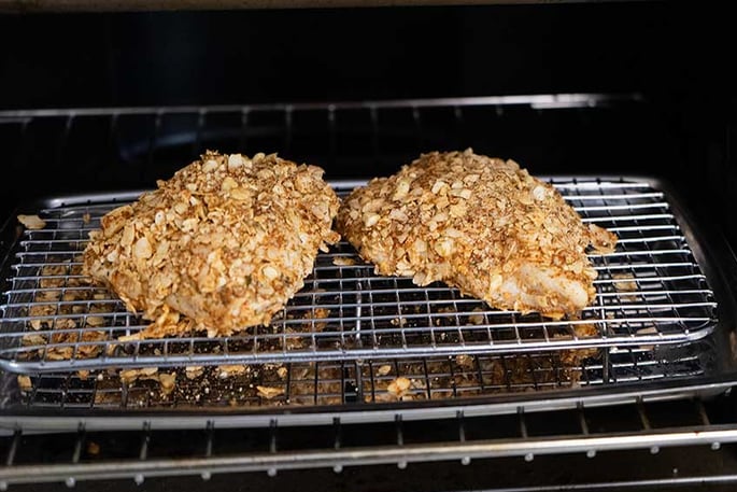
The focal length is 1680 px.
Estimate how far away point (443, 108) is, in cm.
87.1
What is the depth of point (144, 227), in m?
0.662
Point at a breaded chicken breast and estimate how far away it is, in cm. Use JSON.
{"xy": [477, 233], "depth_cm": 68.2}
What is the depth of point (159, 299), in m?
0.646
